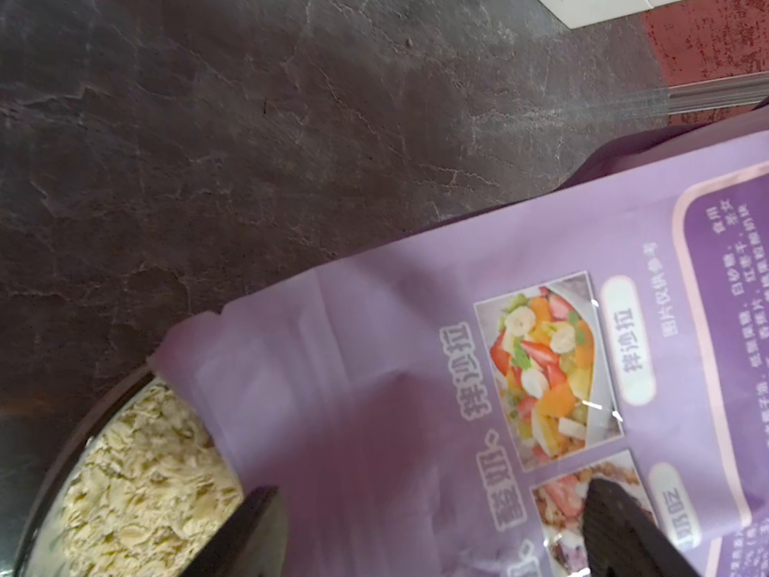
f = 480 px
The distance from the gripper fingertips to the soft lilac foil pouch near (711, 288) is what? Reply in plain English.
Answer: 8.7 centimeters from the fingertips.
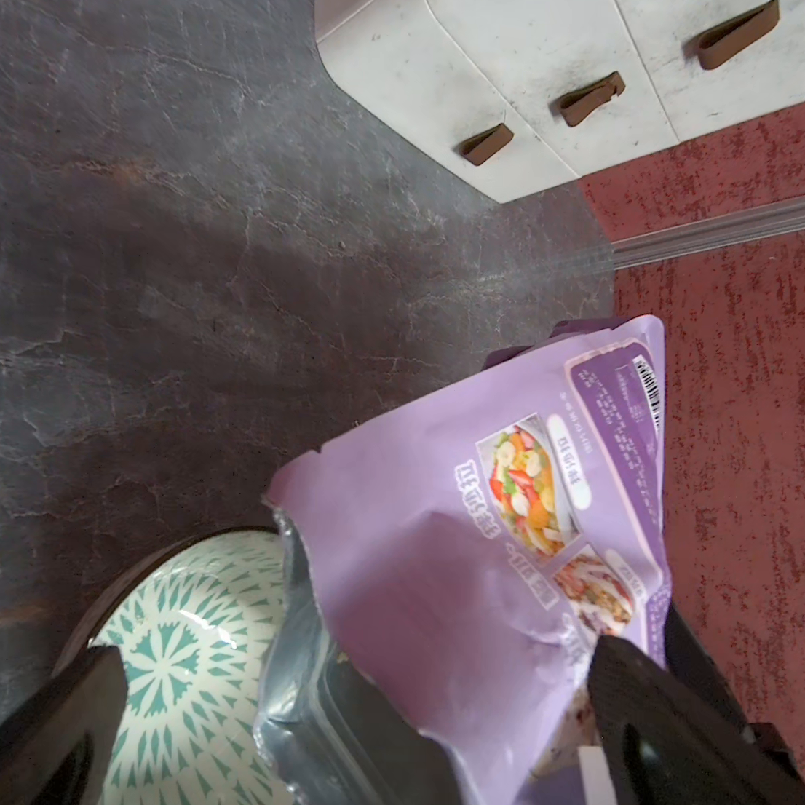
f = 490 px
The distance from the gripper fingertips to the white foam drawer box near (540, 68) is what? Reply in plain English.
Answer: 33.3 centimeters from the fingertips.
